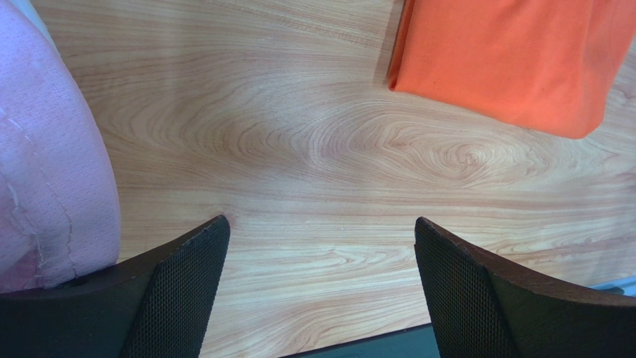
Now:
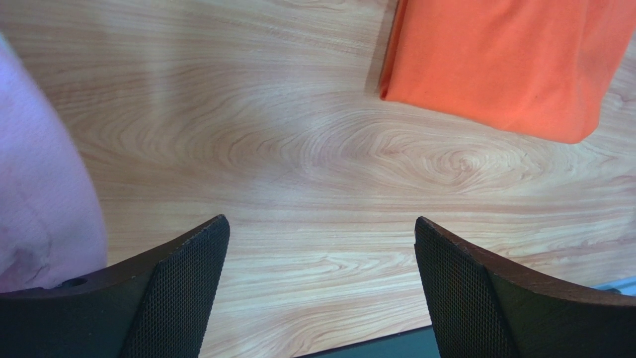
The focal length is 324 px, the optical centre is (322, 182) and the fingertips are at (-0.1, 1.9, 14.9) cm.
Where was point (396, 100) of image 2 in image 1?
[404, 91]
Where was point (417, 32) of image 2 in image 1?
[426, 22]
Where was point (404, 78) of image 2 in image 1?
[413, 69]
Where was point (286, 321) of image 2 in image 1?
[293, 315]
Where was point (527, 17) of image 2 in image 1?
[535, 9]
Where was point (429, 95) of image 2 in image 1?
[437, 86]
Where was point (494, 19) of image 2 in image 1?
[502, 11]
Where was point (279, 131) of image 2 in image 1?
[289, 120]
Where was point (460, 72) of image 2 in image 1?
[468, 64]
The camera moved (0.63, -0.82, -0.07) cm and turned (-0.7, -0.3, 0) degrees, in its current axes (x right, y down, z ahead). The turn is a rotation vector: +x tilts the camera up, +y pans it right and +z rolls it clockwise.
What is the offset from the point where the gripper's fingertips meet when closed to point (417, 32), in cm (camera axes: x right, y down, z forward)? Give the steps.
In image 1: (426, 22)
Lens distortion: small
Corrected for the turn = (426, 22) rotated by (0.7, 0.3, 0) degrees = (429, 17)
Shift in y = 17 - 32 = -15 px
Pixels from centre = 17 - 182 = -165 px
Depth = (focal length * move down - pixels from centre * move ahead) / shift = (324 * (-0.82) - (-165) * (-0.07)) / (-15) = (-265.68 - 11.55) / (-15) = -277.23 / (-15) = 18.5 cm
Right of the camera: about 5.5 cm
Down from the camera: about -8.7 cm
Offset = (right, down, depth) - fingertips = (5.5, -8.7, 18.5) - (-0.1, 1.9, 14.9) = (5.6, -10.6, 3.6) cm
Between the fingers? no
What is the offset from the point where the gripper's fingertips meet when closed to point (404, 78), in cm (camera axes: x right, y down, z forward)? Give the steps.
In image 1: (413, 69)
Lens distortion: small
Corrected for the turn = (413, 69) rotated by (0.7, 0.3, 0) degrees = (415, 64)
Shift in y = 64 - 78 = -14 px
Pixels from centre = 64 - 182 = -118 px
Depth = (focal length * move down - pixels from centre * move ahead) / shift = (324 * (-0.82) - (-118) * (-0.07)) / (-14) = (-265.68 - 8.26) / (-14) = -273.94 / (-14) = 19.6 cm
Right of the camera = (x - centre x) * depth / focal length = (404 - 322) * 19.6 / 324 = 5.0 cm
Down from the camera = (y - centre y) * depth / focal length = (78 - 182) * 19.6 / 324 = -6.3 cm
Offset = (right, down, depth) - fingertips = (5.0, -6.3, 19.6) - (-0.1, 1.9, 14.9) = (5.1, -8.2, 4.7) cm
Between the fingers? no
